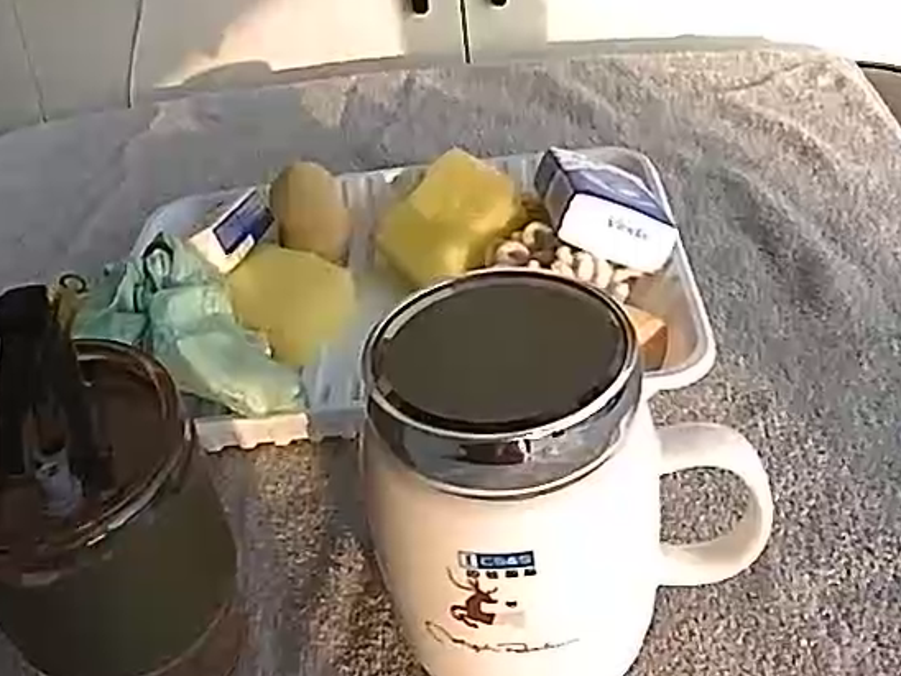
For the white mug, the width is 0.12 m.
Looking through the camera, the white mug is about 0.25 m away.
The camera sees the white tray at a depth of 0.45 m.
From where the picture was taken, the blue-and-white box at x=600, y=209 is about 0.43 m away.
